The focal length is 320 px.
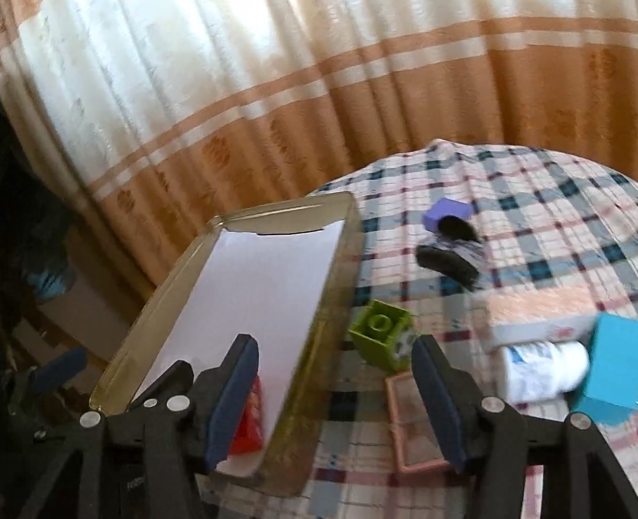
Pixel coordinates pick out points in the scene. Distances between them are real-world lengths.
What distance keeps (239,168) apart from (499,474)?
2.676 ft

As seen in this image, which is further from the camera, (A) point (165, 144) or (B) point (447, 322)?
(A) point (165, 144)

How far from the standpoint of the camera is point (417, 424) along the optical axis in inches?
6.53

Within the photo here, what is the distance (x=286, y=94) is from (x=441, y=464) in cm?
68.8

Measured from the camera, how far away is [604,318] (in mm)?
140

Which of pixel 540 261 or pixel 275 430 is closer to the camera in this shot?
pixel 275 430

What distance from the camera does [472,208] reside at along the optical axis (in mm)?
318

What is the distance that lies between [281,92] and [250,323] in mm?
535

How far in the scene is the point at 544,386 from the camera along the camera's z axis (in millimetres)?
138

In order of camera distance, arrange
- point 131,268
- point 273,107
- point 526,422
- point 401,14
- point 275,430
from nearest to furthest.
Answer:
1. point 526,422
2. point 275,430
3. point 401,14
4. point 273,107
5. point 131,268

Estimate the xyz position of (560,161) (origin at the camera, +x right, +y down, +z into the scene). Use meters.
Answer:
(0.308, -0.126, 0.308)

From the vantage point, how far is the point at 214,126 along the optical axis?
0.699 meters

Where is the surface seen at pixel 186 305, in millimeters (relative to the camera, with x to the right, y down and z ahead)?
(-153, 53, 344)

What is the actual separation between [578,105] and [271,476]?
825mm

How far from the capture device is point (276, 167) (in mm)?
670

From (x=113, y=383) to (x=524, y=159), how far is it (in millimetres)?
534

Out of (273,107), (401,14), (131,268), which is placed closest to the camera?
(401,14)

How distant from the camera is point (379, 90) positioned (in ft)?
1.786

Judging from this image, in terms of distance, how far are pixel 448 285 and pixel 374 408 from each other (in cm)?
12.3

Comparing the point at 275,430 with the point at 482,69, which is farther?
the point at 482,69

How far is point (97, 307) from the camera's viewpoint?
3.825 ft

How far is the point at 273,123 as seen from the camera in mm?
629

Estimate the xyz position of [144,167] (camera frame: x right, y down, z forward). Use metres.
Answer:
(-0.531, -0.275, 0.835)
